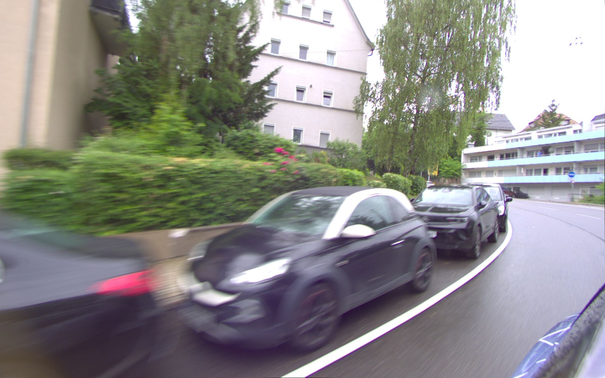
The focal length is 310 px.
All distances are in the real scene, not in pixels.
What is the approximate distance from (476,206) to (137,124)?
938 centimetres

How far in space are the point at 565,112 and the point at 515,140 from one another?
651 inches

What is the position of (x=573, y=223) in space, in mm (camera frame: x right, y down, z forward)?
(11077, 1476, 12605)

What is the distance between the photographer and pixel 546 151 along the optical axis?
47635 millimetres

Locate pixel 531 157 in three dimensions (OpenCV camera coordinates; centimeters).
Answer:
(3582, -417, 4805)

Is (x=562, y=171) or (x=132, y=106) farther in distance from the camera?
(x=562, y=171)

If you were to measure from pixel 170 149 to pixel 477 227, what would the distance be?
6.69m

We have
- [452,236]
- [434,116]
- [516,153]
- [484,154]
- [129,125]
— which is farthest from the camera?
[484,154]

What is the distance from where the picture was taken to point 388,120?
17812 millimetres

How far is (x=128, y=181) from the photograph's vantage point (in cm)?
518

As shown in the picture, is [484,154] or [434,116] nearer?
[434,116]

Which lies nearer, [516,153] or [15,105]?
[15,105]

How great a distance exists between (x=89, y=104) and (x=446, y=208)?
13.0 m

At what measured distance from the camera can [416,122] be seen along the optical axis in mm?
18750

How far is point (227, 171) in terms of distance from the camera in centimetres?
630

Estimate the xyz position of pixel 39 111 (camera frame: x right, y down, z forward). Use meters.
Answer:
(-7.20, -1.98, 8.69)

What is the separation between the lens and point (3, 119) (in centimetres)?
837

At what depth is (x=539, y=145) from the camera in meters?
48.5

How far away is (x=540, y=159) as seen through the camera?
46871 millimetres

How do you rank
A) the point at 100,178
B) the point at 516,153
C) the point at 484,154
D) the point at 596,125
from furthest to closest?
1. the point at 484,154
2. the point at 516,153
3. the point at 596,125
4. the point at 100,178

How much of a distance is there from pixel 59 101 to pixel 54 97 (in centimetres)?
46

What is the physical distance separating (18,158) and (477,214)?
9499 millimetres

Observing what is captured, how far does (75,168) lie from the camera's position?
214 inches
